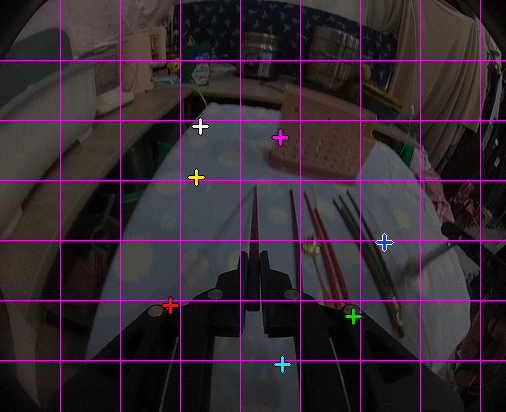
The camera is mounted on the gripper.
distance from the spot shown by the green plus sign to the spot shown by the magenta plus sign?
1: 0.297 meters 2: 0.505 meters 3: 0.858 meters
1
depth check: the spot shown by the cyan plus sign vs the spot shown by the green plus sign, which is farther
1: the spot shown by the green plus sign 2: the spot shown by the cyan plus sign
2
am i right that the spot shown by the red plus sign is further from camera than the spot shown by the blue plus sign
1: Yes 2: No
2
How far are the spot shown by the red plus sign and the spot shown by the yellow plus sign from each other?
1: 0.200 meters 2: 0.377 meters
1
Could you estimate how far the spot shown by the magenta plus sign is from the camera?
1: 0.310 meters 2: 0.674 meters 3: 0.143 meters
1
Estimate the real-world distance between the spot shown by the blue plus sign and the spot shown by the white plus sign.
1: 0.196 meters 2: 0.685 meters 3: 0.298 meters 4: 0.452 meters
4
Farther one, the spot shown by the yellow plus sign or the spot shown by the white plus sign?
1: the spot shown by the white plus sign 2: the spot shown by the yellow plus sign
1
